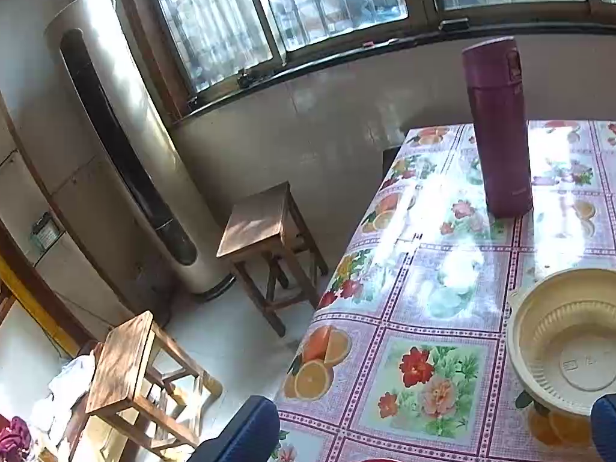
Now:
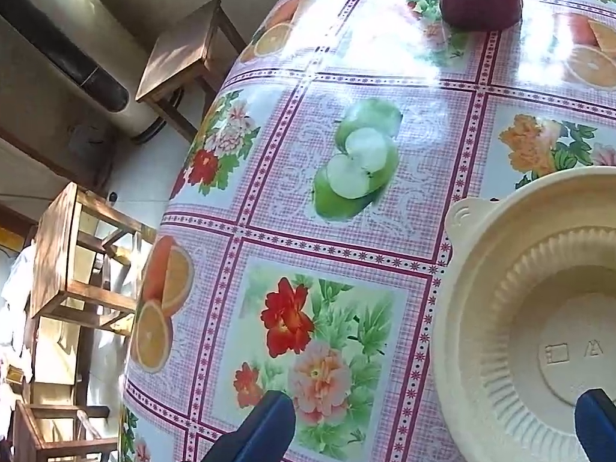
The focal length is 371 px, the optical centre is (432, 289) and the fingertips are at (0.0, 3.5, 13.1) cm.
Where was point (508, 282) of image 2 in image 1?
[539, 333]
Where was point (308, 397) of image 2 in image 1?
[431, 405]
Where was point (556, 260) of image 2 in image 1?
[562, 321]
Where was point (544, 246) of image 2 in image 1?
[555, 314]
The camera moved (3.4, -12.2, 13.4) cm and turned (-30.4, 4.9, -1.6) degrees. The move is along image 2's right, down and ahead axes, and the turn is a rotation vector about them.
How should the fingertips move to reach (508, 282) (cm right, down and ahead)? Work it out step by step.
Match in image 1: (539, 333)
Lens distortion: small
Without the rotation = (539, 333) rotated by (30.4, -4.9, 1.6) degrees = (513, 131)
Disparity in y = 131 - 282 = -151 px
Pixels from centre = 131 - 289 = -158 px
Depth = (focal length · move down - pixels from centre · move ahead) / disparity = (371 · (-12.2) - (-158) · 13.4) / (-151) = (-4526.2 - (-2117.2)) / (-151) = -2409 / (-151) = 16.0 cm
Right of the camera = (x - centre x) · depth / focal length = (508 - 432) · 16.0 / 371 = 3.3 cm
Down from the camera = (y - centre y) · depth / focal length = (282 - 289) · 16.0 / 371 = -0.3 cm
Offset = (right, down, depth) - fingertips = (3.3, -0.3, 16.0) - (0.0, 3.5, 13.1) = (3.3, -3.8, 2.9) cm
Between the fingers? no
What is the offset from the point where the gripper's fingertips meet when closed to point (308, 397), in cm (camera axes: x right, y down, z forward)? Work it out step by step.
Match in image 1: (431, 405)
Lens distortion: small
Without the rotation = (431, 405) rotated by (30.4, -4.9, 1.6) degrees = (398, 203)
Disparity in y = 203 - 397 = -194 px
Pixels from centre = 203 - 289 = -86 px
Depth = (focal length · move down - pixels from centre · move ahead) / disparity = (371 · (-12.2) - (-86) · 13.4) / (-194) = (-4526.2 - (-1152.4)) / (-194) = -3373.8 / (-194) = 17.4 cm
Right of the camera ≈ -6.3 cm
Down from the camera ≈ 5.4 cm
Offset = (right, down, depth) - fingertips = (-6.3, 5.4, 17.4) - (0.0, 3.5, 13.1) = (-6.3, 1.9, 4.3) cm
Between the fingers? no
